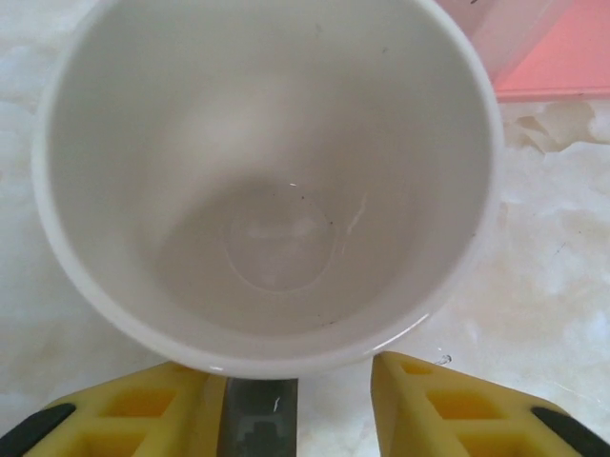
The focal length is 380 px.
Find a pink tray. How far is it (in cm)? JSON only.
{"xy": [566, 67], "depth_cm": 18.6}
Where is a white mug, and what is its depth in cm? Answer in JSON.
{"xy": [265, 173], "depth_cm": 14.9}
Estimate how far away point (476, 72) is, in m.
0.066
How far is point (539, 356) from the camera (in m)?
0.156
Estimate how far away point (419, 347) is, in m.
0.155
